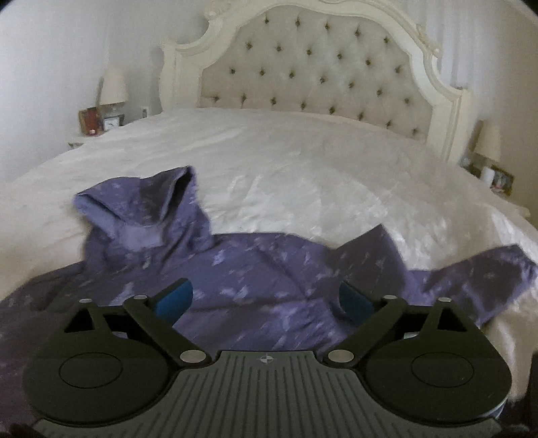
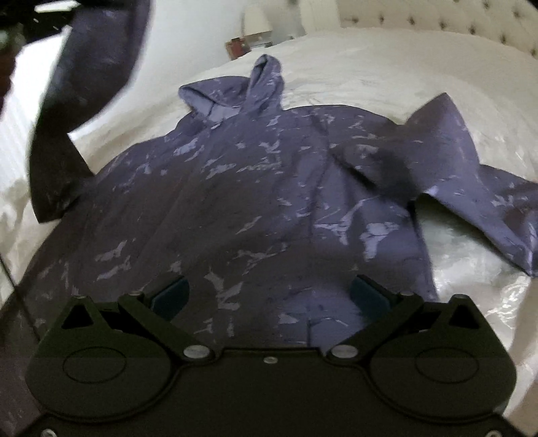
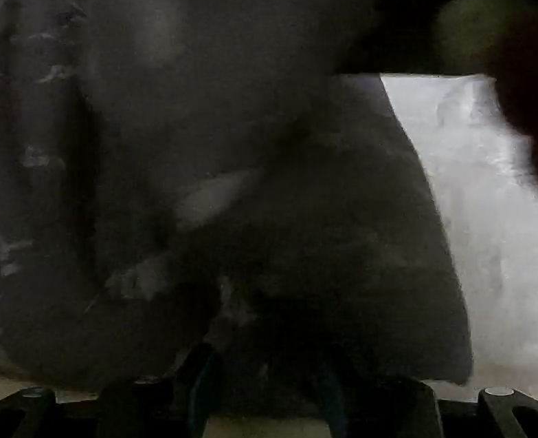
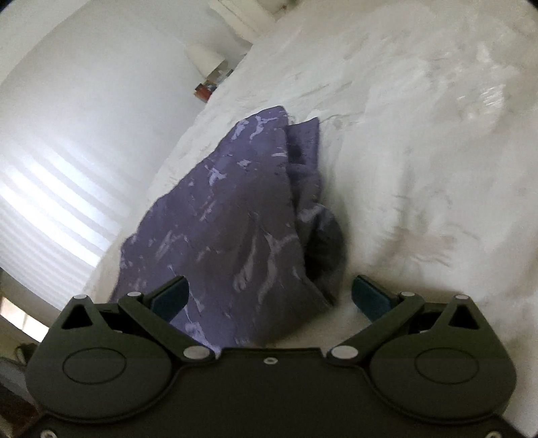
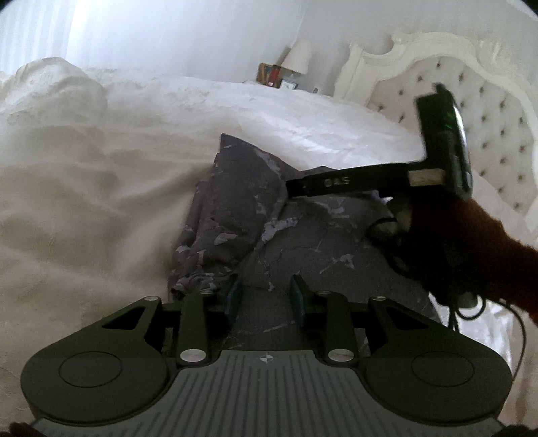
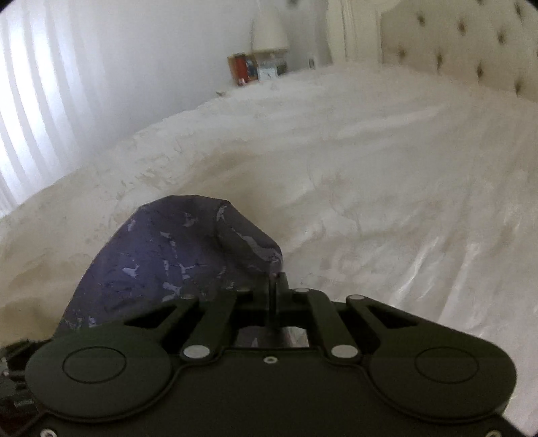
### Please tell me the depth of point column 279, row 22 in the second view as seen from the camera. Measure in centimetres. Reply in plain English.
The distance from the camera to point column 279, row 22 in the second view is 128 centimetres.

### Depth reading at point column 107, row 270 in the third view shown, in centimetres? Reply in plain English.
Measured from the camera, point column 107, row 270 in the third view shown is 15 centimetres away.

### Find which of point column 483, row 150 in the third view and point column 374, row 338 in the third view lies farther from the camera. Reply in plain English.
Between point column 483, row 150 in the third view and point column 374, row 338 in the third view, the more distant from the lens is point column 483, row 150 in the third view.

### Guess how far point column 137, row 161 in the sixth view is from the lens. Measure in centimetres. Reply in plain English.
Looking through the camera, point column 137, row 161 in the sixth view is about 41 centimetres away.

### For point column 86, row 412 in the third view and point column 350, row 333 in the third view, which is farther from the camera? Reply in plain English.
In terms of distance to the camera, between point column 86, row 412 in the third view and point column 350, row 333 in the third view the larger belongs to point column 350, row 333 in the third view.

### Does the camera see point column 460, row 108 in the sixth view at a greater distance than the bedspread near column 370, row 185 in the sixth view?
Yes

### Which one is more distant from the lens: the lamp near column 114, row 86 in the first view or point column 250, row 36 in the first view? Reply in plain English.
Of the lamp near column 114, row 86 in the first view and point column 250, row 36 in the first view, the one sitting further away is the lamp near column 114, row 86 in the first view.

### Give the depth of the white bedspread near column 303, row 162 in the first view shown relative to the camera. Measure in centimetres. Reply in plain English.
By my estimate, the white bedspread near column 303, row 162 in the first view shown is 65 centimetres from the camera.

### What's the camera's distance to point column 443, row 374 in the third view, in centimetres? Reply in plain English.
The z-distance from the camera to point column 443, row 374 in the third view is 14 centimetres.

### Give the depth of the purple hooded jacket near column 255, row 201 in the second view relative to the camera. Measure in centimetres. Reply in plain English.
The z-distance from the camera to the purple hooded jacket near column 255, row 201 in the second view is 21 centimetres.

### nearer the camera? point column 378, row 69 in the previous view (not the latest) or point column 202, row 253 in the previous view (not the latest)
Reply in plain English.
Between point column 378, row 69 in the previous view (not the latest) and point column 202, row 253 in the previous view (not the latest), the one that comes first in depth is point column 202, row 253 in the previous view (not the latest).

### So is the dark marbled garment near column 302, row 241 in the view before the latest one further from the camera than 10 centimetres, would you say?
Yes

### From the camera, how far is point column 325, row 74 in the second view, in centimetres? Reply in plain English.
Looking through the camera, point column 325, row 74 in the second view is about 49 centimetres away.

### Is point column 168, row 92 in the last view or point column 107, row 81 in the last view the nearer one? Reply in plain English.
Between point column 107, row 81 in the last view and point column 168, row 92 in the last view, the nearer to the camera turns out to be point column 107, row 81 in the last view.

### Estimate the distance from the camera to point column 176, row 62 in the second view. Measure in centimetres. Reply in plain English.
The distance between the camera and point column 176, row 62 in the second view comes out to 125 centimetres.

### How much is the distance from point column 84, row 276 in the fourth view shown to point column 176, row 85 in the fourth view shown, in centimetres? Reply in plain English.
A straight line from point column 84, row 276 in the fourth view shown to point column 176, row 85 in the fourth view shown would be 143 centimetres long.

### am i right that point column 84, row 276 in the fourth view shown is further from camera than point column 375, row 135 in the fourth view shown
Yes

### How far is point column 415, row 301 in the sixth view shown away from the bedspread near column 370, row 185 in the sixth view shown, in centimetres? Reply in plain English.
The estimated distance from the bedspread near column 370, row 185 in the sixth view shown to point column 415, row 301 in the sixth view shown is 15 centimetres.

